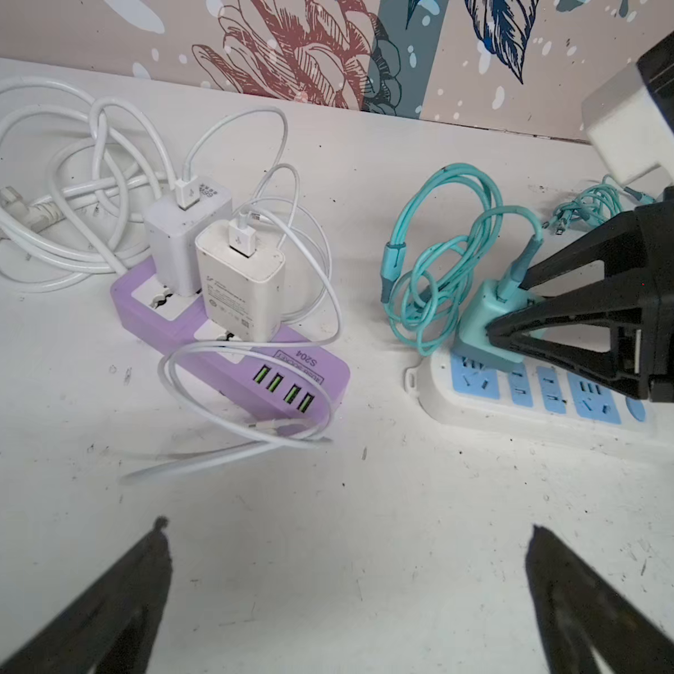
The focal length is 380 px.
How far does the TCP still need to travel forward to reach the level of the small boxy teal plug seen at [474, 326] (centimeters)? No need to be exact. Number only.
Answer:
14
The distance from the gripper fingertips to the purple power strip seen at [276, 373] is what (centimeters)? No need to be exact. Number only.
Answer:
14
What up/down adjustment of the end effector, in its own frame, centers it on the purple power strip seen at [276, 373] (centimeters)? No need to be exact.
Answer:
down 4
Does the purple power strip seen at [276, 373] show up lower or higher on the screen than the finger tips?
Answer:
higher
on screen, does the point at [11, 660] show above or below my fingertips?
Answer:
below
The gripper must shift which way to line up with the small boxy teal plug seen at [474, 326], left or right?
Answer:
right
